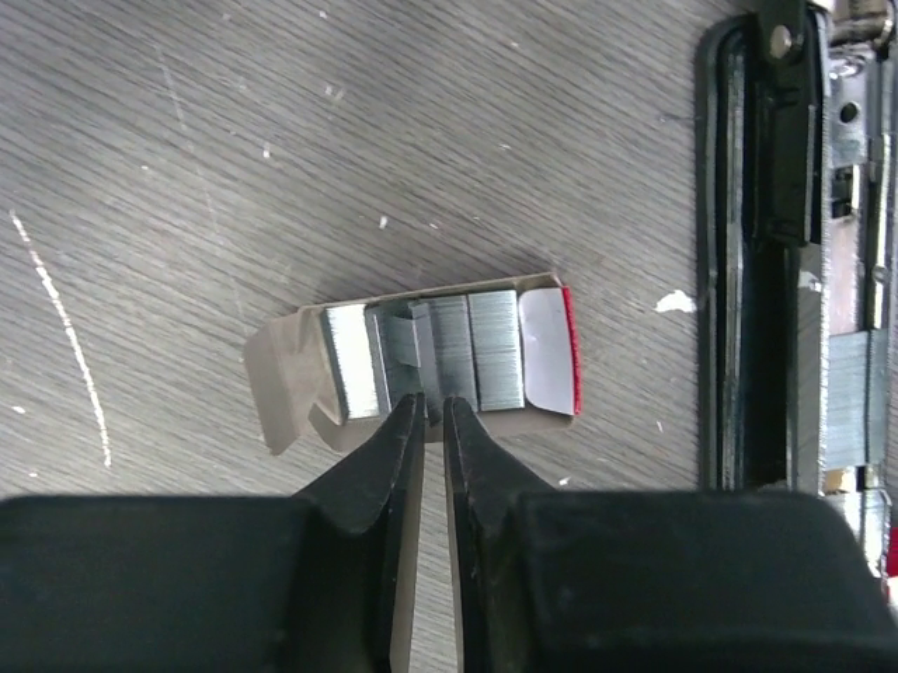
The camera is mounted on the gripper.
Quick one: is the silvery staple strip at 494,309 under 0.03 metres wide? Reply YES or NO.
YES
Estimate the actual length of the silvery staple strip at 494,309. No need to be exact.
I make the silvery staple strip at 494,309 about 0.03 metres.
